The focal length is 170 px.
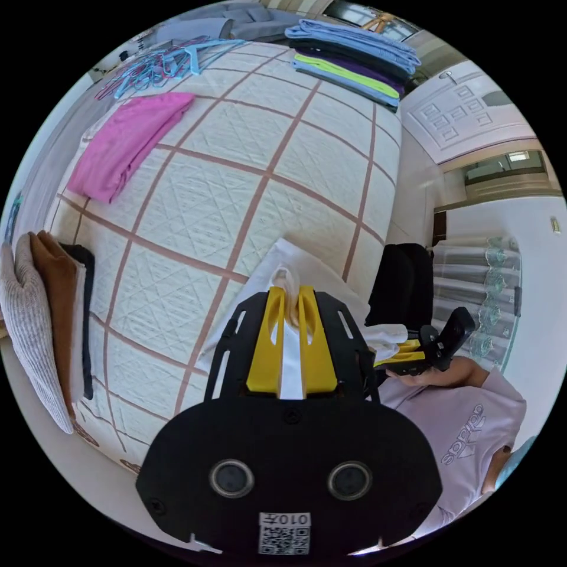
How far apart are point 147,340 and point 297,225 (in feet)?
1.097

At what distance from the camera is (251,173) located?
240mm

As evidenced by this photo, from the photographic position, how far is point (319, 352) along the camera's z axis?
7.4 cm

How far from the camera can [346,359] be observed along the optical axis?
0.070m

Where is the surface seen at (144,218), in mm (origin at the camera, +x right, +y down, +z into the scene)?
(-243, -122, 208)

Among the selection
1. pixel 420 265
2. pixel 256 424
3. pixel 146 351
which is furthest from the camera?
pixel 420 265

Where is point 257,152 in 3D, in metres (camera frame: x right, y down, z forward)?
(-0.050, -0.247, 0.238)

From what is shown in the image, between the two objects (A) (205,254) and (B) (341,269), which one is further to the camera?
(B) (341,269)

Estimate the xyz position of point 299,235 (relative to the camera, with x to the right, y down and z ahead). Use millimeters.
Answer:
(24, -89, 266)

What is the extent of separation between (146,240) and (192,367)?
0.772 ft

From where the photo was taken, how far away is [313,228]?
27.1 cm

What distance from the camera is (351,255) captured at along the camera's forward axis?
29.2cm

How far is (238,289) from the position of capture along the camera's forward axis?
25.4 centimetres

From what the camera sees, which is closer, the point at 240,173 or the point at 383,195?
the point at 240,173

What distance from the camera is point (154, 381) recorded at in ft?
0.764

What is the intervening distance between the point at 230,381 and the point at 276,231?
0.236 metres

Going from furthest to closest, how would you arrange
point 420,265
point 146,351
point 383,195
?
point 420,265, point 383,195, point 146,351

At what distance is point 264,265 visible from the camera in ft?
0.846

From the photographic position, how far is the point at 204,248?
0.780 feet

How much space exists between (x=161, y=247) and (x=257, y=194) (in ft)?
0.598

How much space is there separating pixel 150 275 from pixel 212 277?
0.371 feet

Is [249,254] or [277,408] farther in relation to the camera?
[249,254]

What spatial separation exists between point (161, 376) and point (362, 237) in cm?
47.8
